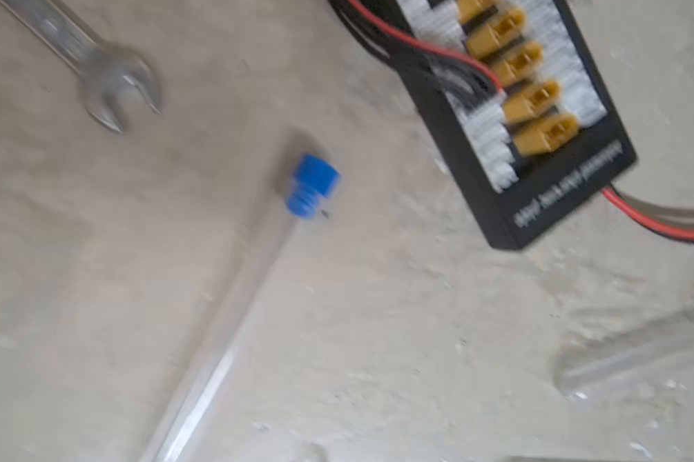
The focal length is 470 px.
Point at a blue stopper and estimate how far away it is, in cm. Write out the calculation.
Pixel: (316, 176)
Edges: (292, 212), (325, 162)
Span in pixels = √((325 - 292)² + (212 - 162)²) = 60 px
True span ≈ 2.3 cm
Depth = focal length · true span / span in pixels = 470 · 2.3 / 60 = 18.0 cm
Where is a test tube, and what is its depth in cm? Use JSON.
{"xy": [164, 457], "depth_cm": 18.7}
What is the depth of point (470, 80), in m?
0.182
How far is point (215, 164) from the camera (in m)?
0.185
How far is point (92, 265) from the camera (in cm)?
17.9
